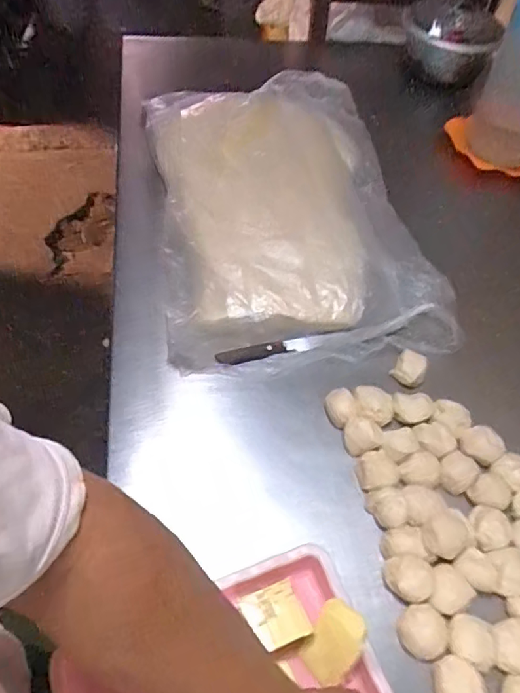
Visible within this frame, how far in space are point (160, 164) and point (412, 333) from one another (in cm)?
55.9

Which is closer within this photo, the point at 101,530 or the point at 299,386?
the point at 101,530

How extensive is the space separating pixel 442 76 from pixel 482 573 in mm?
909

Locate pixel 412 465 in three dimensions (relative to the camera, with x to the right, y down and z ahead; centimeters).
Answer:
(17.7, 13.8, 59.8)

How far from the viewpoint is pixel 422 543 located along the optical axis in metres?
0.542

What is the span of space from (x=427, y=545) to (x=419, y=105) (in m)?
0.871

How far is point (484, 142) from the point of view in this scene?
0.943 metres

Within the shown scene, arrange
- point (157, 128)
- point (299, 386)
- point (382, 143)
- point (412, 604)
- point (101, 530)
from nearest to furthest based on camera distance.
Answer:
point (101, 530), point (412, 604), point (299, 386), point (157, 128), point (382, 143)

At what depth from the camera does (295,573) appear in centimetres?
51.9

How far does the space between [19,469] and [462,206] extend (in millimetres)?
953

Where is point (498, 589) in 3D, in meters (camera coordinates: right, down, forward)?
(0.244, 0.248, 0.529)

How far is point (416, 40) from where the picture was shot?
99.7 centimetres

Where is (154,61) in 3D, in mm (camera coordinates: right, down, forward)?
(-229, -616, 1119)

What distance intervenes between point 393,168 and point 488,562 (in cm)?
77.8

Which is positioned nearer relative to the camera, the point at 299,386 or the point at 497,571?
the point at 497,571

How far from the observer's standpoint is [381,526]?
57.7cm

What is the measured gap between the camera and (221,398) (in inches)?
25.65

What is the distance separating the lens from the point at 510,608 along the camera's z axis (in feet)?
1.732

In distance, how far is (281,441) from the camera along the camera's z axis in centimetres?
63.6

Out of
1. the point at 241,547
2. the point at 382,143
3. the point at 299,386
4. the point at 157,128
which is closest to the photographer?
the point at 241,547

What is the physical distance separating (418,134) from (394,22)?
1.393 feet

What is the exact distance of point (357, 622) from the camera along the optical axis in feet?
1.605

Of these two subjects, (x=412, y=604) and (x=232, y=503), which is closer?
(x=412, y=604)
